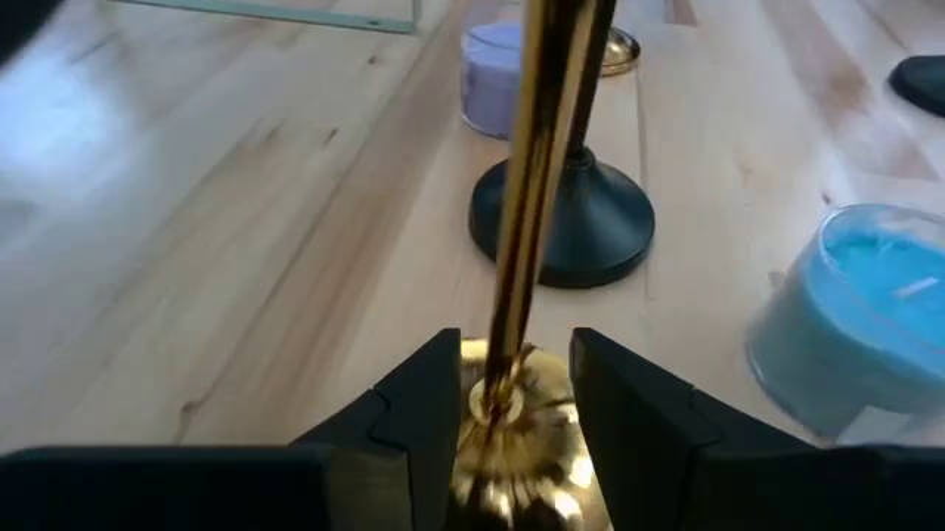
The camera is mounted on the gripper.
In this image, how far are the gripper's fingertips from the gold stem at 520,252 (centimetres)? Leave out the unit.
4.4
